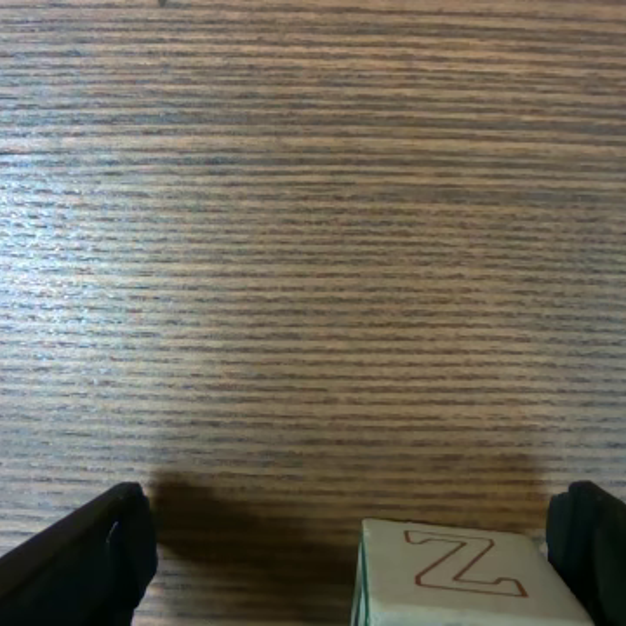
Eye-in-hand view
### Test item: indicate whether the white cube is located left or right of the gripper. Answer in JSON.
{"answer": "right"}

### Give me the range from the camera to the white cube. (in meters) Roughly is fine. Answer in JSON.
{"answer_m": 0.08}

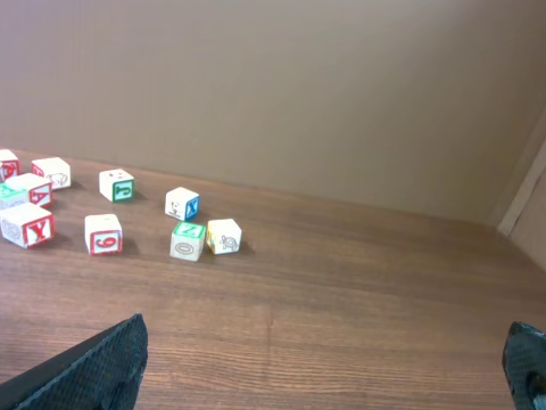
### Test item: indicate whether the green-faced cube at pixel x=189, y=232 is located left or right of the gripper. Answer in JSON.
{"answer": "left"}

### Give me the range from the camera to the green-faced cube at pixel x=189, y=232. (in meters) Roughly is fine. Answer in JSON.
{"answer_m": 0.40}

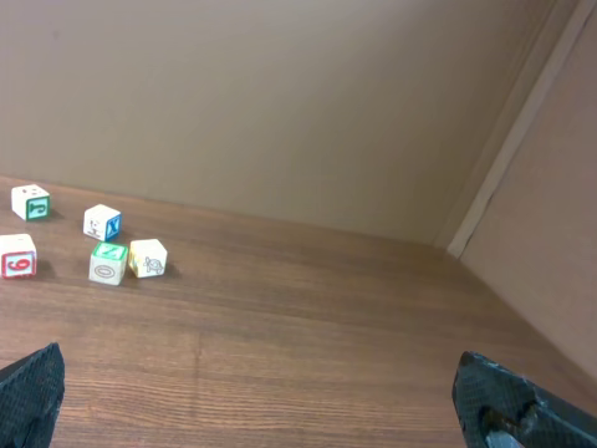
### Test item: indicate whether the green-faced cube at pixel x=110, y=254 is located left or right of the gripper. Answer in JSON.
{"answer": "left"}

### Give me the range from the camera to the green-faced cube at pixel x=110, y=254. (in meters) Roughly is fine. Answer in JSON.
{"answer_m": 0.40}

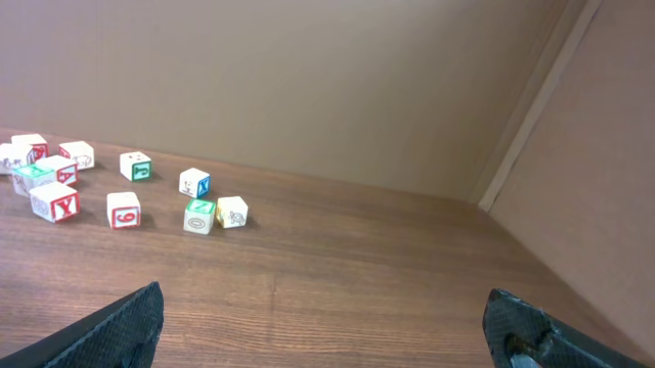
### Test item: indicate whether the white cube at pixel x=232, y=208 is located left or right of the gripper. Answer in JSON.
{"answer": "left"}

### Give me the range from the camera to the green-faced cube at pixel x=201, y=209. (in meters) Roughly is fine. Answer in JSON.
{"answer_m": 0.40}

